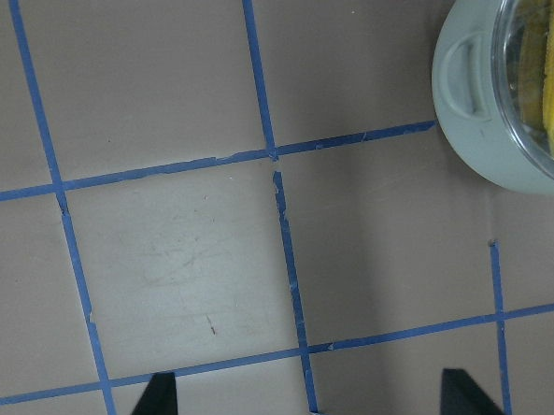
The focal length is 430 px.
**Where does the lid seen at (527, 49) sit, left or right, with respect to the gripper? Reply in plain English.**
Horizontally, the lid seen at (527, 49) is offset from the gripper to the right.

**From the tips of the fingers, how far forward along the approach axis is the lid seen at (527, 49)? Reply in plain English.**
The forward distance from the fingertips along the gripper's axis to the lid seen at (527, 49) is 26.6 cm.

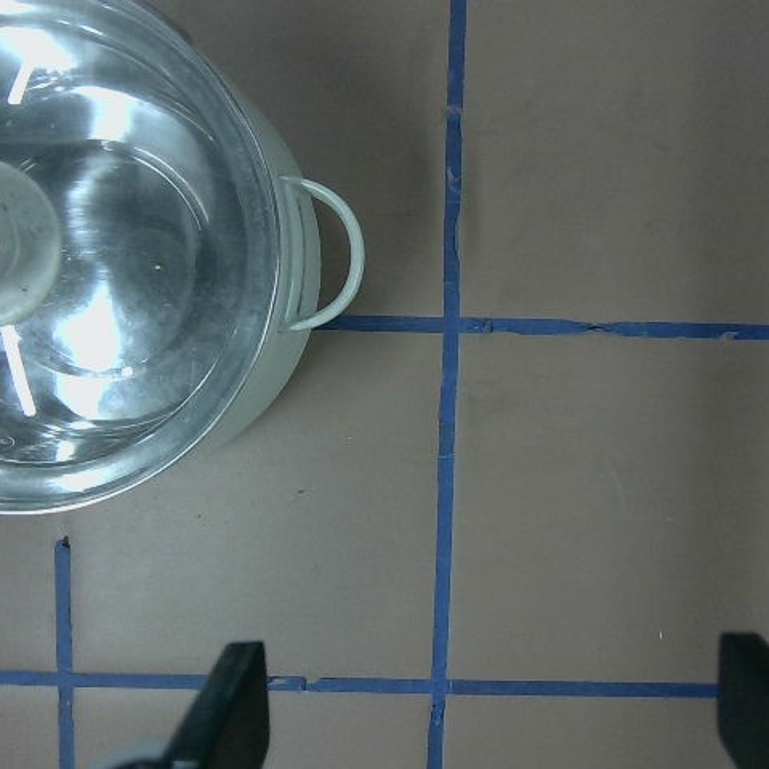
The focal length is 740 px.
**Where does the lid seen at (96, 201) sit, left or right, with respect to the gripper? Reply in plain English.**
Horizontally, the lid seen at (96, 201) is offset from the gripper to the left.

**From the tips of the fingers, how far forward along the approach axis is the lid seen at (96, 201)? Reply in plain English.**
The forward distance from the fingertips along the gripper's axis to the lid seen at (96, 201) is 22.7 cm.

